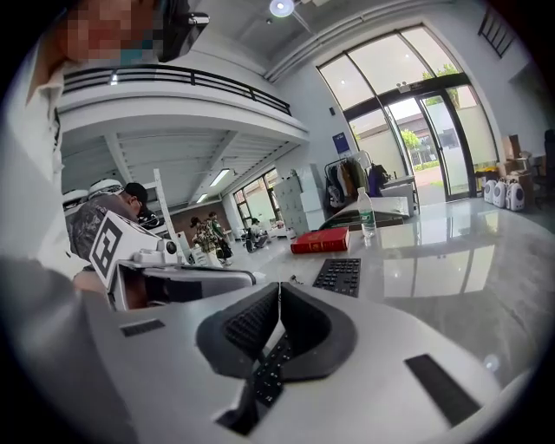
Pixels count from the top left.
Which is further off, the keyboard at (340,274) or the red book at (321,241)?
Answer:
The red book
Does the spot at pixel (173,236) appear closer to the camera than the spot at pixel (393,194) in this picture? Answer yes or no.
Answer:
Yes
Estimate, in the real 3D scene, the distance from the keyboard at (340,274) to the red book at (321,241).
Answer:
Approx. 0.24 m
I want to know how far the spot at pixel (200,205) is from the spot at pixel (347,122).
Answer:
Approx. 6.19 m
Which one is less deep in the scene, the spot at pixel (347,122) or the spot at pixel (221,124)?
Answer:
The spot at pixel (221,124)
